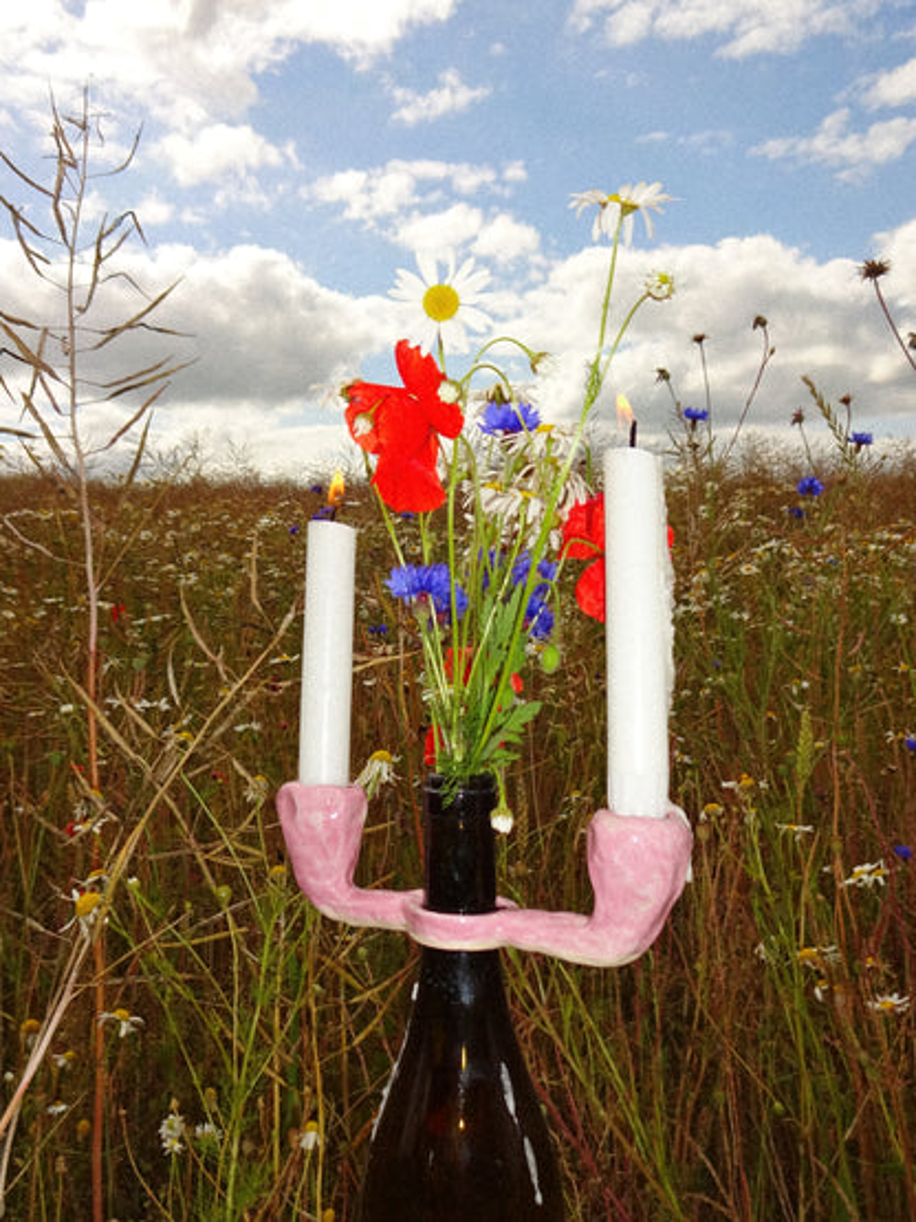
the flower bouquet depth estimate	0.665 m
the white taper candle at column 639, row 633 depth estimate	0.594 m
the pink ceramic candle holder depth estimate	0.615 m
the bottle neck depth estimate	0.618 m
